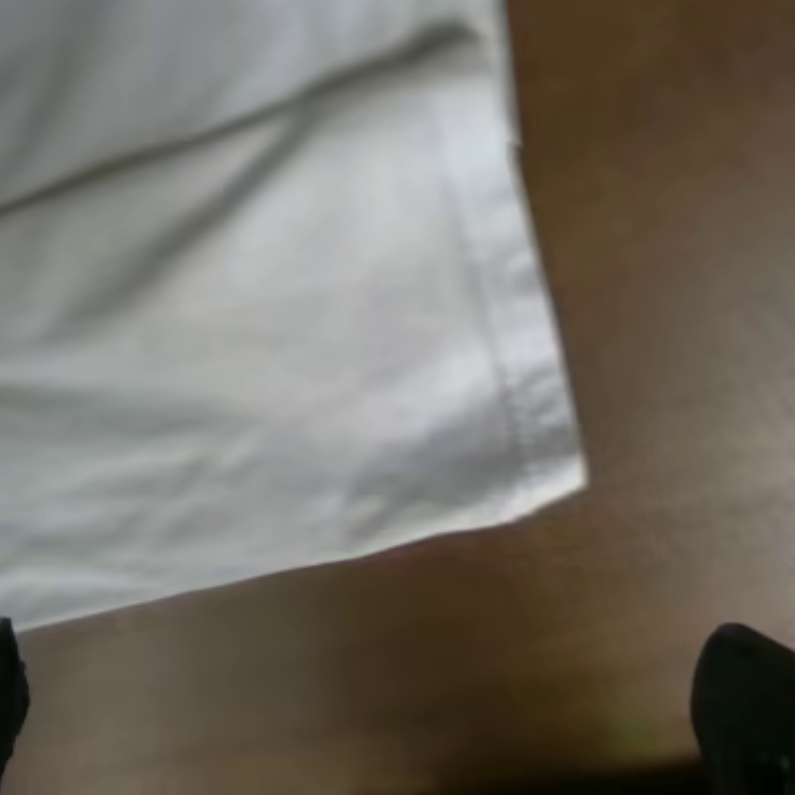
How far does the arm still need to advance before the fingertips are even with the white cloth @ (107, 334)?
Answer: 168 mm
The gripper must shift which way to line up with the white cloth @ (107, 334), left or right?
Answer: left
